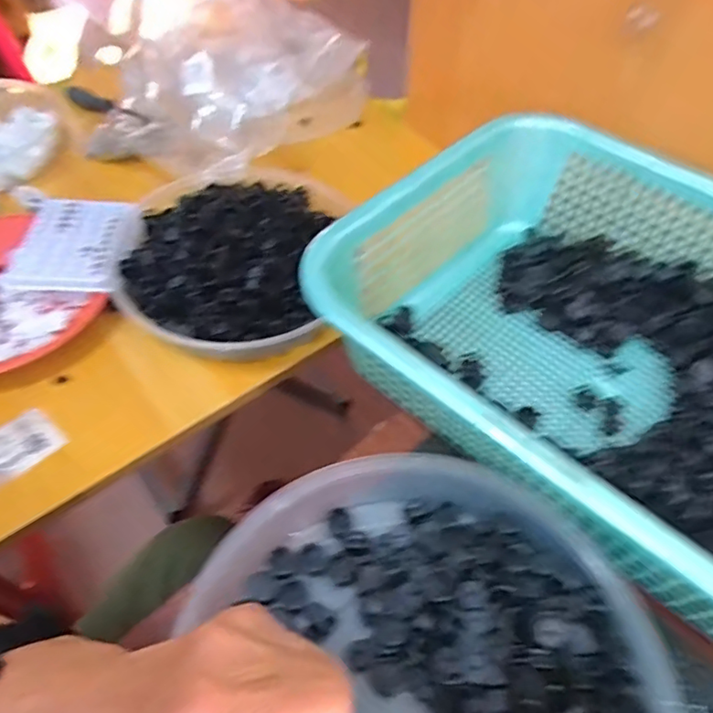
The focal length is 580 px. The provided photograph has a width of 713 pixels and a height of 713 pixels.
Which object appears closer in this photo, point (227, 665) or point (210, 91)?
point (227, 665)

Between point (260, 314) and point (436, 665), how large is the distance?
29.8 cm

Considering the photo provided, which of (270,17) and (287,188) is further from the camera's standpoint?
(270,17)

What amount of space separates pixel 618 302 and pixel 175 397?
376 mm

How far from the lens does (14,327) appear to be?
1.659 feet

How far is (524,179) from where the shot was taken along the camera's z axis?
1.640 ft

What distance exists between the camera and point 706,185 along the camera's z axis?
1.475 ft

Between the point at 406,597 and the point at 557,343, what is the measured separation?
0.771 feet

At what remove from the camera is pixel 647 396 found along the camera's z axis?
16.55 inches

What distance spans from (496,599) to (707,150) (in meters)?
0.393

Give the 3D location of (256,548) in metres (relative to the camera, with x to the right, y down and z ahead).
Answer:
(-0.056, 0.108, 0.323)

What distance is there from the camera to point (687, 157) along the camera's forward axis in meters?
0.478

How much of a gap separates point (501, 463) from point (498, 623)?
9.3 cm

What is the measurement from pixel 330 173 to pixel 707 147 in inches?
16.59

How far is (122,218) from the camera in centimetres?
55.2

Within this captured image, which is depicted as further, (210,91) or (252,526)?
(210,91)

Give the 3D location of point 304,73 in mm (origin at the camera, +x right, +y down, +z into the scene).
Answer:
(-66, -362, 741)

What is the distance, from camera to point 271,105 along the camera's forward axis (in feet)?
2.309

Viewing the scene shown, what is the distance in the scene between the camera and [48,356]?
1.530 ft

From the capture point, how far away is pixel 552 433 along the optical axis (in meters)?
0.409

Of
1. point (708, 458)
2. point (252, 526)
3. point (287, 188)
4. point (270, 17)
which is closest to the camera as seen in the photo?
point (252, 526)

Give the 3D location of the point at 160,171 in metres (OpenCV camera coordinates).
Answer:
(-0.233, -0.220, 0.688)

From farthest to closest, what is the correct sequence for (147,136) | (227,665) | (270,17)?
(270,17) → (147,136) → (227,665)
